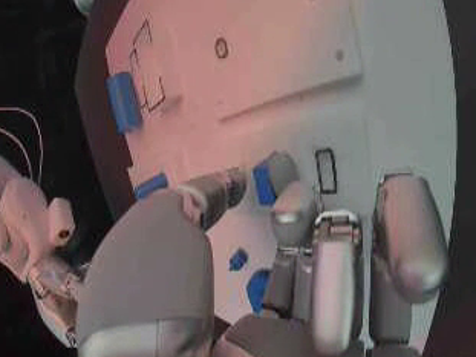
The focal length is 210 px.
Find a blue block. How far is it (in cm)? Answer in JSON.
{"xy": [121, 92], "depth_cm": 23.1}
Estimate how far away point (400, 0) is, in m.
0.074
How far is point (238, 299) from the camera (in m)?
0.264
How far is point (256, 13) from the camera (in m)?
0.118
